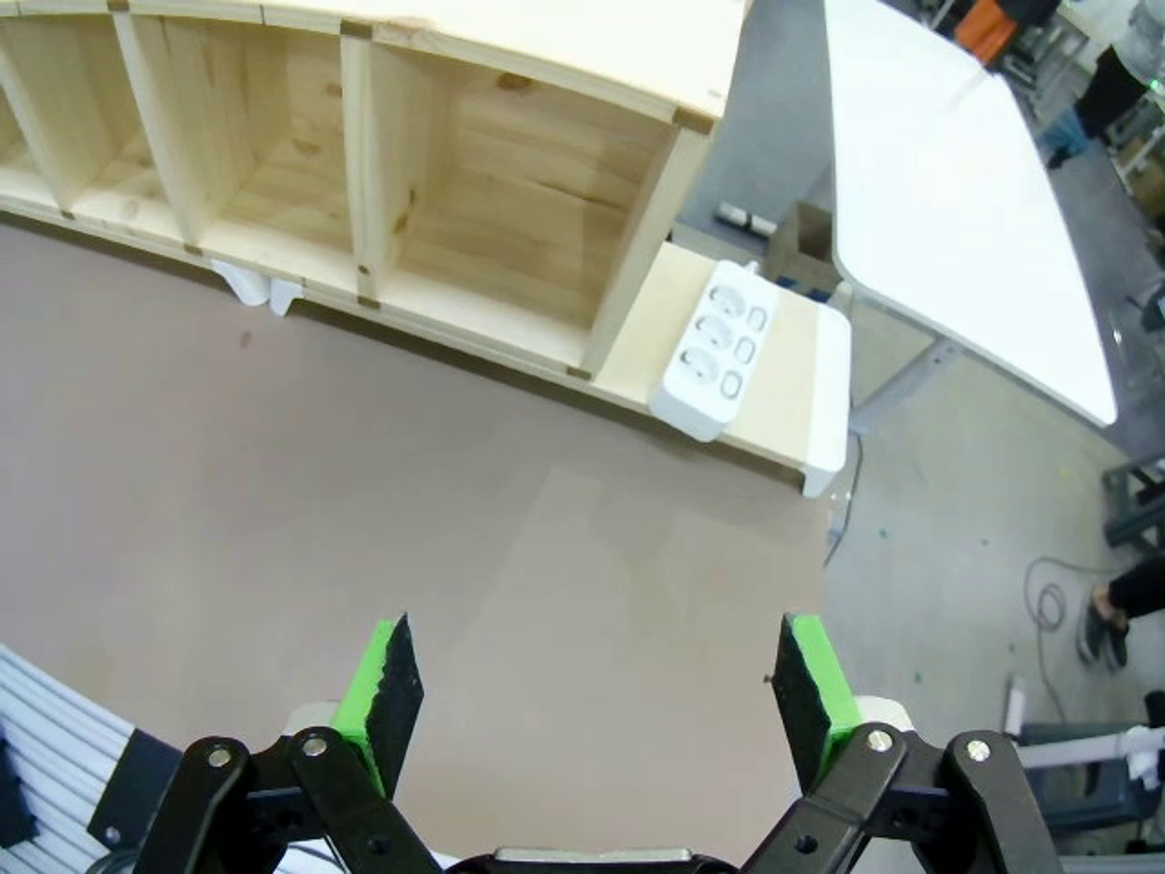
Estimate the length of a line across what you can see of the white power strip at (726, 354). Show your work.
Actual size: about 6.7 cm
Opposite edges: (684, 334), (753, 367)
Size in the image = sqrt((753 - 684)^2 + (367 - 334)^2) = 76 px
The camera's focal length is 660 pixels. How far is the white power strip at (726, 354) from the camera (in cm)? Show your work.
Distance = focal length * actual size / size in the image = 660 * 6.7 / 76 = 58.2 cm
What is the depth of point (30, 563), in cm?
42.8
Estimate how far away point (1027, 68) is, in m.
3.68
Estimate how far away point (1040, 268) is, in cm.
96.1
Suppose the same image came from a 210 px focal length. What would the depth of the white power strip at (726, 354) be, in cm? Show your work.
Distance = focal length * actual size / size in the image = 210 * 6.7 / 76 = 18.5 cm
